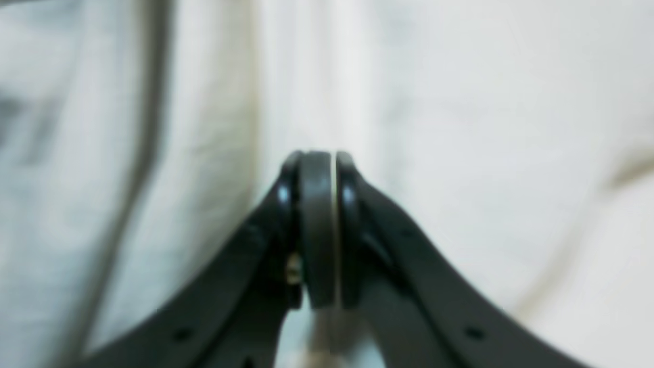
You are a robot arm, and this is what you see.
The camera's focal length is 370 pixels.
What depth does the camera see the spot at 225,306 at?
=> 6.3 cm
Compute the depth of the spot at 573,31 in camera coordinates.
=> 13.4 cm
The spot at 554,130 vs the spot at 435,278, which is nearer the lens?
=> The spot at 435,278
